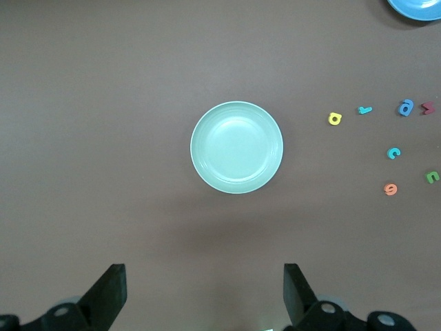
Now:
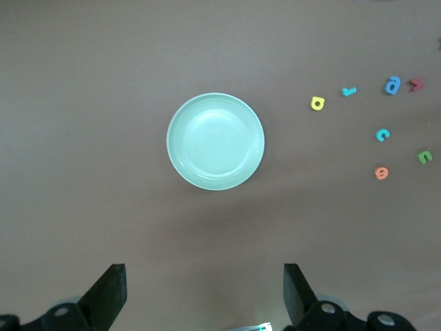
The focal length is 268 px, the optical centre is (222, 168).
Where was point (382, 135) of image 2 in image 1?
[393, 153]
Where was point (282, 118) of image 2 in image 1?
[300, 130]
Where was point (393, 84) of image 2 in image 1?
[406, 106]
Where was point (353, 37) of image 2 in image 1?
[371, 60]
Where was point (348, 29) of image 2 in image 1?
[367, 52]
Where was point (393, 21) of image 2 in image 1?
[409, 48]
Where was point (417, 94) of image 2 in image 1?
[428, 117]
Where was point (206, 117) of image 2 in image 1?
[229, 123]
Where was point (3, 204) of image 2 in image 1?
[25, 191]
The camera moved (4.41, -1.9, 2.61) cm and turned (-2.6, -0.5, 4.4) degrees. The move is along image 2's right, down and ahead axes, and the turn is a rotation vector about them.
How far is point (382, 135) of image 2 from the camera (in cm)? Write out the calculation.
In image 1: (393, 153)
Lens distortion: small
Corrected for the turn = (393, 153) rotated by (2.6, 0.5, -4.4) degrees = (395, 127)
Disparity in x = 395 - 382 = 13 px
Pixels from centre = 395 - 222 = 173 px
Depth = (focal length * move right - pixels from centre * move ahead) / disparity = (268 * 4.41 - 173 * 2.61) / 13 = (1181.88 - 451.53) / 13 = 730.35 / 13 = 56.2 cm
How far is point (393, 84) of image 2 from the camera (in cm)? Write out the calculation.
In image 1: (406, 106)
Lens distortion: small
Corrected for the turn = (406, 106) rotated by (2.6, 0.5, -4.4) degrees = (406, 78)
Disparity in x = 406 - 393 = 13 px
Pixels from centre = 406 - 222 = 184 px
Depth = (focal length * move right - pixels from centre * move ahead) / disparity = (268 * 4.41 - 184 * 2.61) / 13 = (1181.88 - 480.24) / 13 = 701.64 / 13 = 54.0 cm
